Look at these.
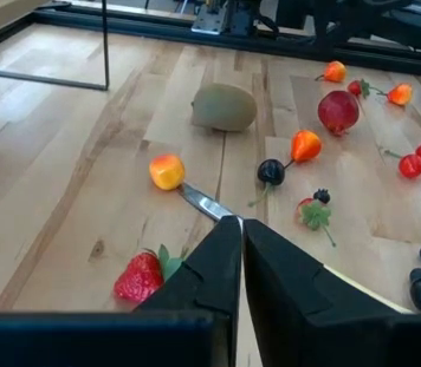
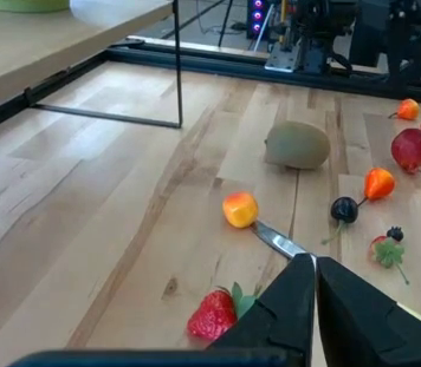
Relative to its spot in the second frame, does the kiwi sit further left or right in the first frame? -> left
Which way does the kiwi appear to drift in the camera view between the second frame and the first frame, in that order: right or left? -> left
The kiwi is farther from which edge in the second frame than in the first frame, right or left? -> left
